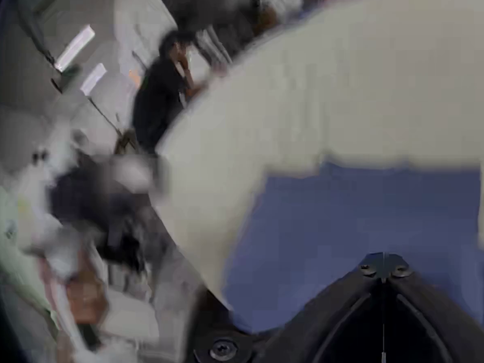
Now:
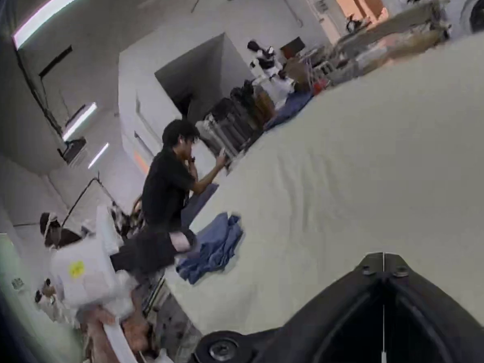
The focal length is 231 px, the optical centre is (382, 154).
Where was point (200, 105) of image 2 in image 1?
[201, 18]
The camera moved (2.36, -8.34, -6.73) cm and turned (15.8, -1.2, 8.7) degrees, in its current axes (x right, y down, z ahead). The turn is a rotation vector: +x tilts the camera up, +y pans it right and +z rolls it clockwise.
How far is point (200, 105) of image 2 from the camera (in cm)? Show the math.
Match in image 1: (201, 18)
Lens distortion: too large to triangulate
Depth ≈ 474.7 cm
